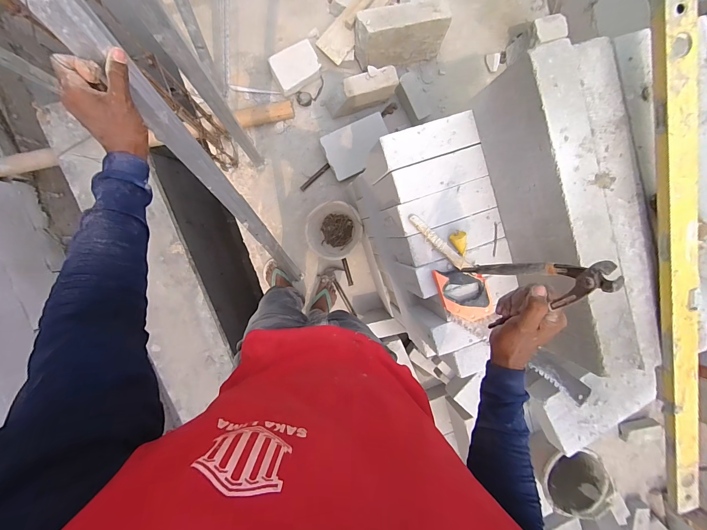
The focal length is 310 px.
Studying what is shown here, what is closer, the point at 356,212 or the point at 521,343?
the point at 521,343

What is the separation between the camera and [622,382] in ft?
2.79

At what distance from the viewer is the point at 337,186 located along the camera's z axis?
1.33 metres

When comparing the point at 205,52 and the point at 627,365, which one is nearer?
the point at 627,365

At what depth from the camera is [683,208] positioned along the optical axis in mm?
496

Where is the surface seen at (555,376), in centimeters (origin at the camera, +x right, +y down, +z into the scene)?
(51.0, 28.1, 78.0)

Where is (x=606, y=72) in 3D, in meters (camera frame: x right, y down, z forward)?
(0.417, -0.317, 0.510)

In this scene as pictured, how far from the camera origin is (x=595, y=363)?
1.919ft

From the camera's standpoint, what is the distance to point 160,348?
129.2cm

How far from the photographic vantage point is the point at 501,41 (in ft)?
4.55

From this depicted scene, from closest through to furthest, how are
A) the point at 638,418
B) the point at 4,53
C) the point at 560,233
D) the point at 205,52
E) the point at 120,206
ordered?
1. the point at 120,206
2. the point at 560,233
3. the point at 4,53
4. the point at 205,52
5. the point at 638,418

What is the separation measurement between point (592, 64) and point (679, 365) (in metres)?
0.55

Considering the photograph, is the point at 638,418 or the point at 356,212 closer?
the point at 356,212

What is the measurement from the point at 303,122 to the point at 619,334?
4.229ft

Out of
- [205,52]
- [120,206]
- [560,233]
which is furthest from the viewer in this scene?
[205,52]

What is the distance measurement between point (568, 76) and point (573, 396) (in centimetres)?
74.9

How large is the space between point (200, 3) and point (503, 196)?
140.4cm

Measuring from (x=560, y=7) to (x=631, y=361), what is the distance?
5.111 feet

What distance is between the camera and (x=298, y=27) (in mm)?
1292

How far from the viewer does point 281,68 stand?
4.034ft

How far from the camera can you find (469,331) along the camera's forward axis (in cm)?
73.9

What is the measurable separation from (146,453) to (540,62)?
0.69 meters

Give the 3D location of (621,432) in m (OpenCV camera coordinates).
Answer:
(1.404, 0.878, 1.620)
